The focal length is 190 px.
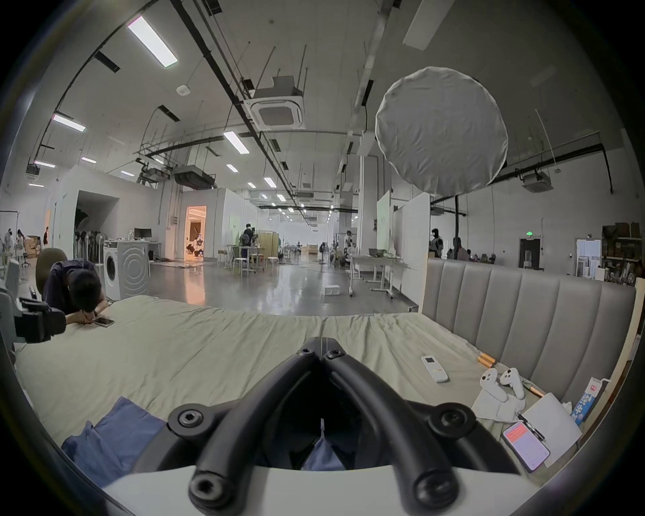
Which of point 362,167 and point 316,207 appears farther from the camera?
point 316,207

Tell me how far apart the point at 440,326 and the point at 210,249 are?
24.880 ft

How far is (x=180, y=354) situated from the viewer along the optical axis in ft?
1.583

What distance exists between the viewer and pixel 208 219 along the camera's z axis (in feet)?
21.321

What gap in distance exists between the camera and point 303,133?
224.89 inches

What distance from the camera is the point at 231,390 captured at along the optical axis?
38.8 centimetres

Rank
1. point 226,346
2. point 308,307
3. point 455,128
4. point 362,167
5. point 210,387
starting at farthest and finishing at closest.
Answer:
point 362,167
point 308,307
point 455,128
point 226,346
point 210,387

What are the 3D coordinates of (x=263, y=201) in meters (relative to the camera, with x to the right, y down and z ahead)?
(-2.540, -2.427, 7.658)

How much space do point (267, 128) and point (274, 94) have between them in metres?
1.006

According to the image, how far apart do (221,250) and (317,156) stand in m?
5.043

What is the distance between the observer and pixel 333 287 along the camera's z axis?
133.45 inches

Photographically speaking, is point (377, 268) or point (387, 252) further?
point (377, 268)

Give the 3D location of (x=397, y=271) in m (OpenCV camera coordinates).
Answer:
(1.529, 0.277, 3.685)

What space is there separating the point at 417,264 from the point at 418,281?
276mm

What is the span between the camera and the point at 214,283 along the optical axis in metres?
3.773

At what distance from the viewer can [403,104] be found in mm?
805

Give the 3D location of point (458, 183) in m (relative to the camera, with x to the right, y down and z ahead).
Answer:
(0.857, -0.471, 0.944)

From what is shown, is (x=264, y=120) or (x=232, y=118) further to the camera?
(x=232, y=118)

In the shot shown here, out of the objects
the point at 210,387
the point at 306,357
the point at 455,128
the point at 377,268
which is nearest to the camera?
the point at 306,357

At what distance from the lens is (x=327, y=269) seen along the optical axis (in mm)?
6368

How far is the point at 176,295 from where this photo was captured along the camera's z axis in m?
2.616

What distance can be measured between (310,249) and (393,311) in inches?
198.36

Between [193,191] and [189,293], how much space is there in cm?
565.8
